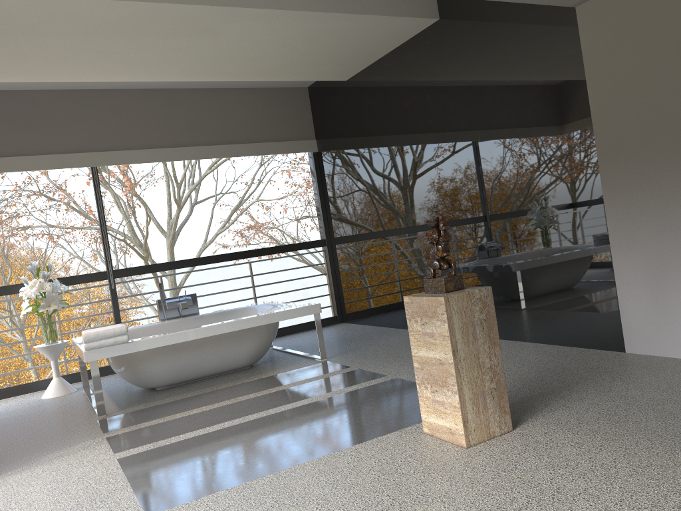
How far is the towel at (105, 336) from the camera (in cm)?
450.6
